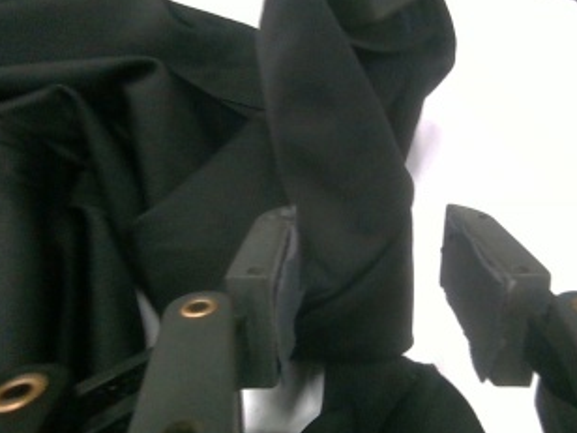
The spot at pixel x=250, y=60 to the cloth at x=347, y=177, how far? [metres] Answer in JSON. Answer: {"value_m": 0.119}
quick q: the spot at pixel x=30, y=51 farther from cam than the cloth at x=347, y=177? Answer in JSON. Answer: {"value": true}
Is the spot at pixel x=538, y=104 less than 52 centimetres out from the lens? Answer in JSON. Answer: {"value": true}
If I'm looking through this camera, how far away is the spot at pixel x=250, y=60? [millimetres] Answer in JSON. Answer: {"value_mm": 196}
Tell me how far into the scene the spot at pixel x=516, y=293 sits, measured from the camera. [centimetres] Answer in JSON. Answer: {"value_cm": 6.5}
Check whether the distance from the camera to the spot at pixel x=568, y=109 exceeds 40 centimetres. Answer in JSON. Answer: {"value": false}
